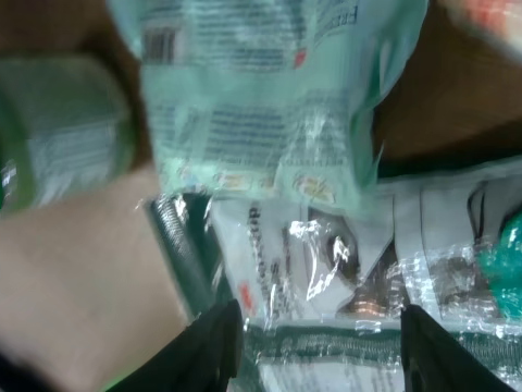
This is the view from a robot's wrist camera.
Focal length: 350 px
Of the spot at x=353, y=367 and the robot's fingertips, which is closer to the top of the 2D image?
The robot's fingertips are closer to the top edge than the spot at x=353, y=367.

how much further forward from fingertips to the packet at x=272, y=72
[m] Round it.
The approach-axis offset between the TCP and the packet at x=272, y=72 is 0.04 meters.

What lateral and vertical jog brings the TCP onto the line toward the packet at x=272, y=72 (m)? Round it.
Lining the jaws up with the packet at x=272, y=72 requires a translation of 0.01 meters left and 0.06 meters up.

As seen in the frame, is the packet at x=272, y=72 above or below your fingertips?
In the frame, the packet at x=272, y=72 is above the fingertips.

